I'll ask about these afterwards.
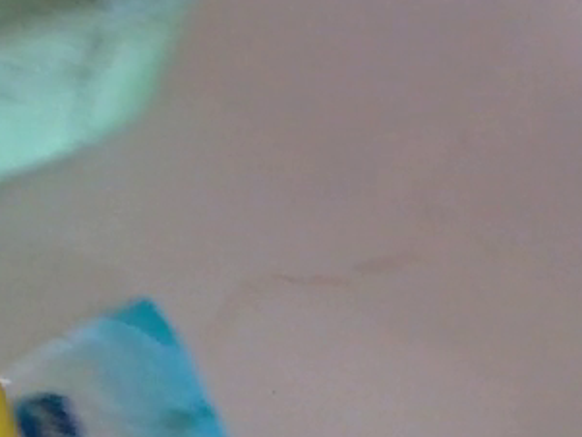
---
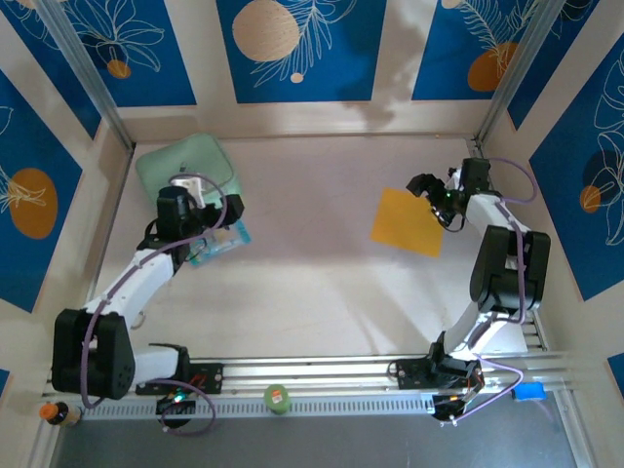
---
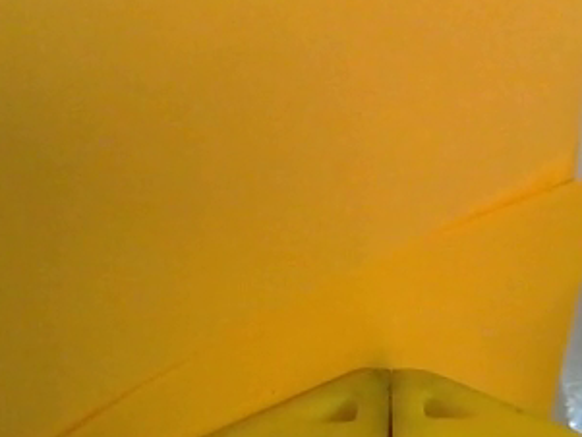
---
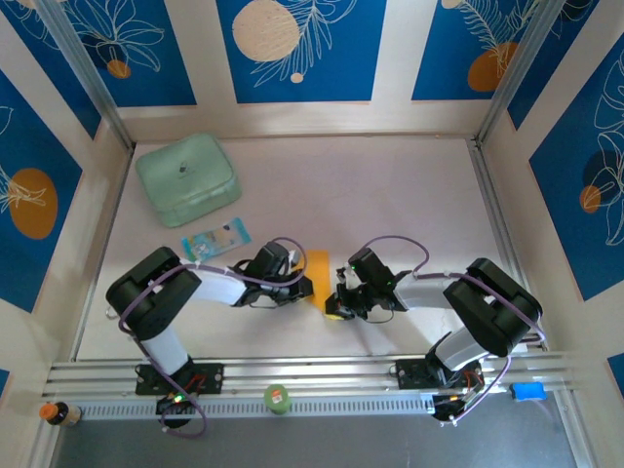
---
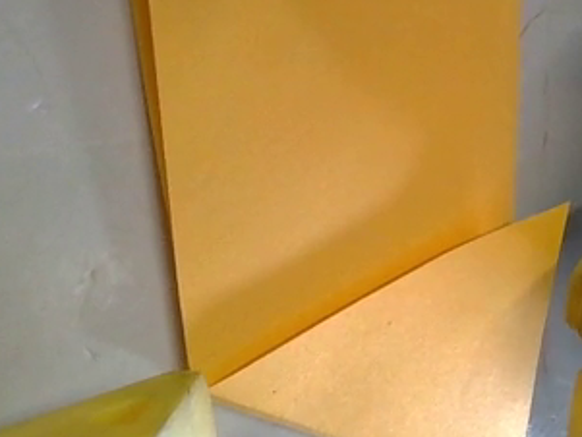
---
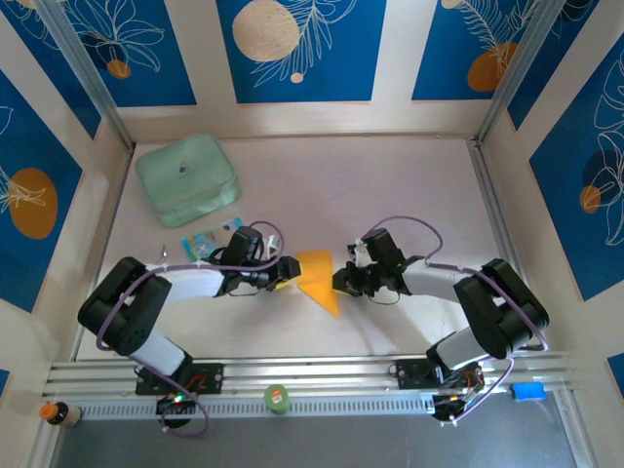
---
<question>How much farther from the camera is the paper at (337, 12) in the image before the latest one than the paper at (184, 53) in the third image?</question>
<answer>62 millimeters</answer>
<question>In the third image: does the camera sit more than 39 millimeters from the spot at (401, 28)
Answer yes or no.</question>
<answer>yes</answer>
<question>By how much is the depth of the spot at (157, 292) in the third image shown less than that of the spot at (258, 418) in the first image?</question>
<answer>190 millimeters</answer>
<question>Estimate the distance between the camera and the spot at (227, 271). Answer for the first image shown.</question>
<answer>~275 millimeters</answer>
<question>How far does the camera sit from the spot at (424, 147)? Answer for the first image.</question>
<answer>~327 millimeters</answer>
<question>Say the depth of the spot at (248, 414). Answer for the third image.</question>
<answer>~82 millimeters</answer>
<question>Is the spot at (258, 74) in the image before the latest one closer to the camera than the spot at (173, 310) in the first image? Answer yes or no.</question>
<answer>yes</answer>
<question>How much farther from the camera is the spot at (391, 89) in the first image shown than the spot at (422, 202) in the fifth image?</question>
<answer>173 millimeters</answer>
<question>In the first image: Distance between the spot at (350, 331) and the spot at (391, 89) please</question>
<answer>~112 millimeters</answer>
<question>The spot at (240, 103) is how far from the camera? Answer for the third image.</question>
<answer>~69 millimeters</answer>
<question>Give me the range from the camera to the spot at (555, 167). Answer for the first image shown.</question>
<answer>~351 millimeters</answer>
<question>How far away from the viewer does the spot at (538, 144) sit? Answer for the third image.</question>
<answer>~107 millimeters</answer>
